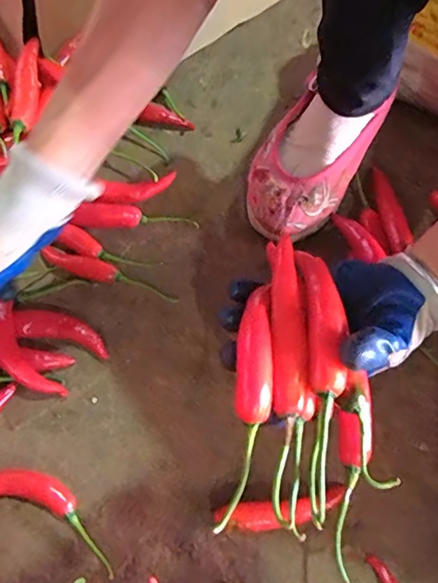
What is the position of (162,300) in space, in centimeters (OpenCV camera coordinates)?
(-5.1, 0.8, 44.5)

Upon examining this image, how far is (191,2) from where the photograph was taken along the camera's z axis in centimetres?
32.6

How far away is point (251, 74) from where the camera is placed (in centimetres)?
56.7

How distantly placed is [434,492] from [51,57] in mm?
577

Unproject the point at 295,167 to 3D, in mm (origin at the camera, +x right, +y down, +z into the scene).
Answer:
(72, -117, 463)

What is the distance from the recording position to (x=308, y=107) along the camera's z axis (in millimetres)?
475

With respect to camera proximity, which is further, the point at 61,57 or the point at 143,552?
the point at 61,57

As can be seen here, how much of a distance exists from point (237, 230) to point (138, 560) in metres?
0.291

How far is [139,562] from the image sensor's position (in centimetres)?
35.4

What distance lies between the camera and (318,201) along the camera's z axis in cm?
45.6

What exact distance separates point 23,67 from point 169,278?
27.5 centimetres

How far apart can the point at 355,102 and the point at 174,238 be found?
0.200m

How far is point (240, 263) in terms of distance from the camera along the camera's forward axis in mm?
463

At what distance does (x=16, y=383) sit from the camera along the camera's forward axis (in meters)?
0.408

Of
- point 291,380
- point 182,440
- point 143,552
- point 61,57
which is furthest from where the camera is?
point 61,57

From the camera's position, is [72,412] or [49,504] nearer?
[49,504]

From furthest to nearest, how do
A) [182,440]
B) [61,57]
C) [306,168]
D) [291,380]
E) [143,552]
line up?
[61,57] > [306,168] > [182,440] > [143,552] > [291,380]

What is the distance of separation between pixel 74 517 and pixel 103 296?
182 millimetres

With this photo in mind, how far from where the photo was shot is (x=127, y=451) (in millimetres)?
389

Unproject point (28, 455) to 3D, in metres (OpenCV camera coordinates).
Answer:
(-0.150, 0.129, 0.390)

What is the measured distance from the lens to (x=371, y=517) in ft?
1.210

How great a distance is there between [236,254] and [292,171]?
0.093m

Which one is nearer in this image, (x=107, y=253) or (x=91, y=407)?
(x=91, y=407)
